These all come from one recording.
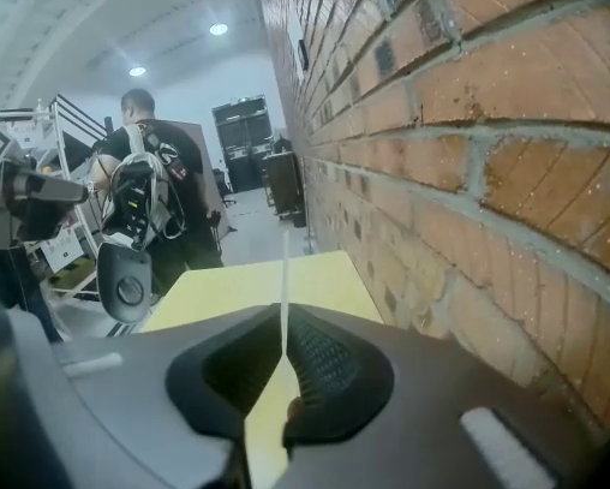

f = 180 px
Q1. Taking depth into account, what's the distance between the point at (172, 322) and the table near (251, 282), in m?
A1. approx. 0.25 meters

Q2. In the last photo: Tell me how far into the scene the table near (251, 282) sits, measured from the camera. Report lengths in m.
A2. approx. 0.54 meters

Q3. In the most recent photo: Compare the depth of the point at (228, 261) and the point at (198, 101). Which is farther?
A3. the point at (198, 101)

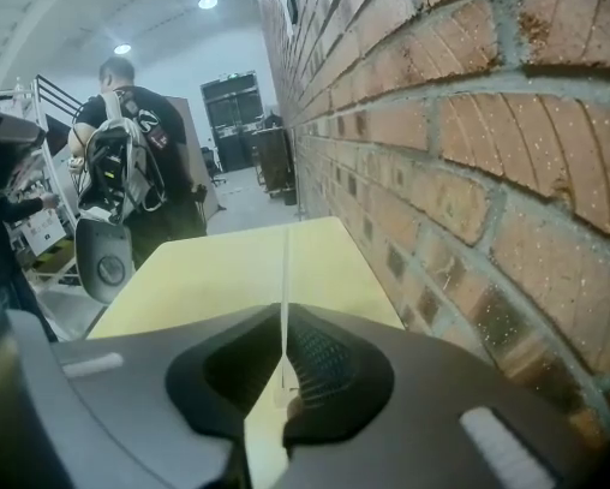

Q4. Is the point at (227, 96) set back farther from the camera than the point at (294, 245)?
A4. yes

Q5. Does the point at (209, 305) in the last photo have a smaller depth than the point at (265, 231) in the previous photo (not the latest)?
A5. yes

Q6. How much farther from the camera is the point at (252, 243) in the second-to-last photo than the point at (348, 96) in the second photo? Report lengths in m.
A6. 2.17 meters

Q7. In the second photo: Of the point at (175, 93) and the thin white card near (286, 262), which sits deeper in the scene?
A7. the point at (175, 93)

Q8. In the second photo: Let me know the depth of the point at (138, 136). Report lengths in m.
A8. approx. 0.46 meters

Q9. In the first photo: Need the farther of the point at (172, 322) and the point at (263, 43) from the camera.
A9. the point at (263, 43)

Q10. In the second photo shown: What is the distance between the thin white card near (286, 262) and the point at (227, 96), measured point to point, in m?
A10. approx. 5.42 meters

